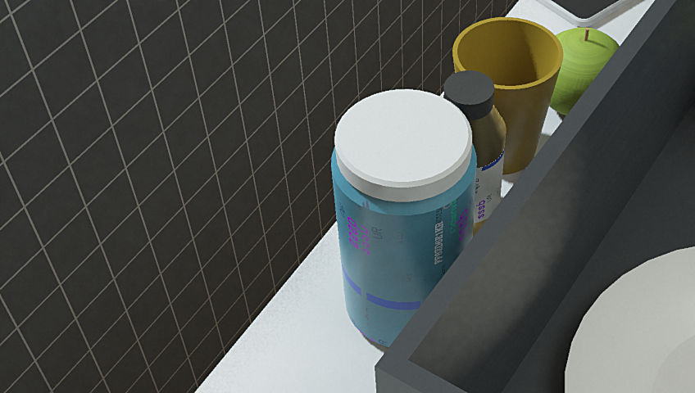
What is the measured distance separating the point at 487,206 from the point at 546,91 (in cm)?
8.3

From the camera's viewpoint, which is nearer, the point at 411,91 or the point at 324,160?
the point at 411,91

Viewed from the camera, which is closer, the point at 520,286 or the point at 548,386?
the point at 520,286

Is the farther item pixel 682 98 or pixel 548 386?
pixel 682 98

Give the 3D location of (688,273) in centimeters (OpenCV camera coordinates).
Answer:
(20.9, 4.7, 61.5)

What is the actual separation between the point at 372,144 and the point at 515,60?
0.696 ft

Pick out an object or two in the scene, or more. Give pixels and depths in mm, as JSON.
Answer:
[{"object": "cup", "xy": [514, 65], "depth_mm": 694}]

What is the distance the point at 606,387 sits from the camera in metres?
0.570

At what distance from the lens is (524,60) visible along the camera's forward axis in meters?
0.688

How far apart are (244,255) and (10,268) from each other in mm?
412

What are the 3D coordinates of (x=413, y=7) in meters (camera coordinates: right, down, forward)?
(0.094, -0.268, 1.427)

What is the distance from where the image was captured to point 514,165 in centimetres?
69.5

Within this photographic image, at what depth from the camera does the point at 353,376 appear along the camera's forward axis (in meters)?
0.603

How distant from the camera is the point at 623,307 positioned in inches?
23.66

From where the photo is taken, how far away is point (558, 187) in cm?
50.3

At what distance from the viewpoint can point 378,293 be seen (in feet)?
1.867

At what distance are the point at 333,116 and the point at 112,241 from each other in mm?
417

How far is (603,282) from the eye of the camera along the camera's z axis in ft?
2.078
